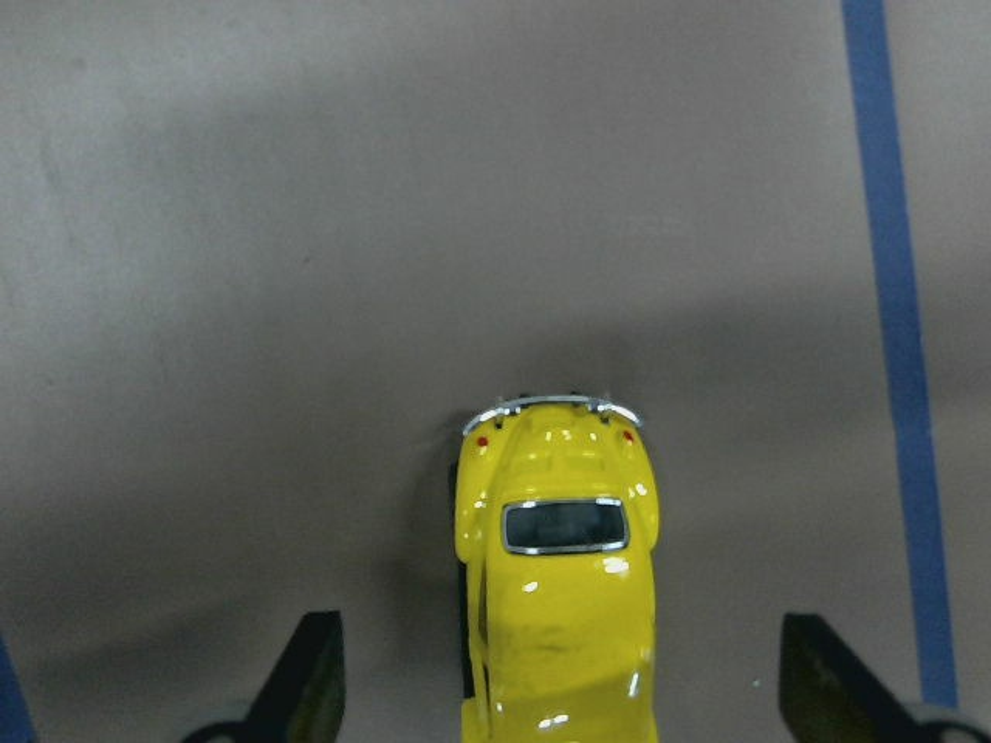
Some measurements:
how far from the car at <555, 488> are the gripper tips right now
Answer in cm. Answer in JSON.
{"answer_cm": 3.3}

